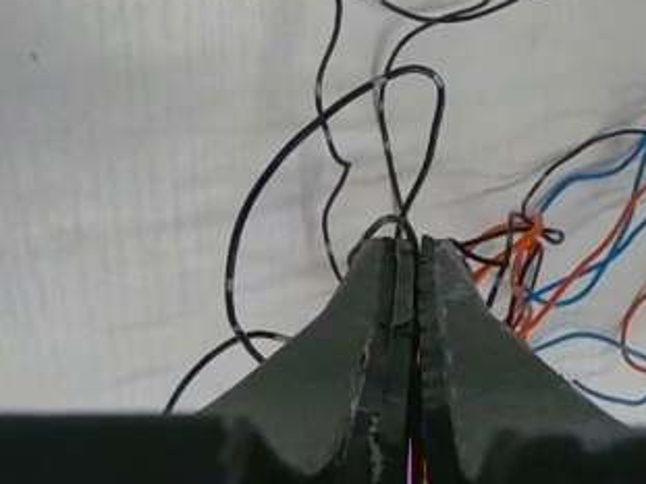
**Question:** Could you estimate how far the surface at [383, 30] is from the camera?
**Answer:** 24.4 cm

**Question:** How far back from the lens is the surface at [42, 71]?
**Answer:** 21.3 cm

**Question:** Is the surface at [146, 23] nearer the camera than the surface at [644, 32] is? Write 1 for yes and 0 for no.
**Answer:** 1

